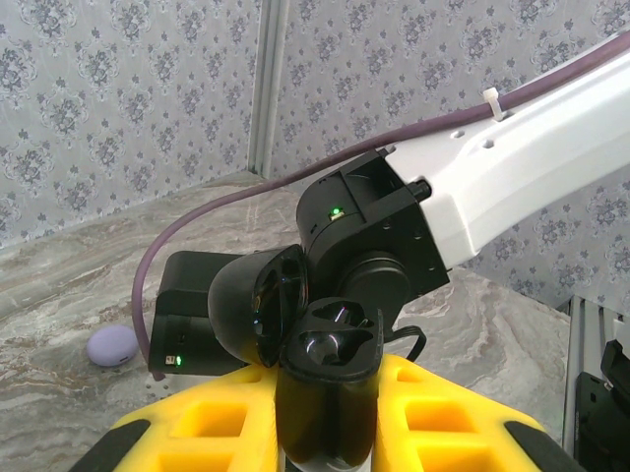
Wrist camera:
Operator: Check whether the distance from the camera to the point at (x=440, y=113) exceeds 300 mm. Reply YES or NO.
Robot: YES
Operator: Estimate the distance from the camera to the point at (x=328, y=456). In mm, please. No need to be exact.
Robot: around 69 mm
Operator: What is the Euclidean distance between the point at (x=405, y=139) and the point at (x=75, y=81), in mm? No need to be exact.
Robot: around 553 mm
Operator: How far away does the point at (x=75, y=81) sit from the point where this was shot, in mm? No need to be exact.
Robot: around 548 mm
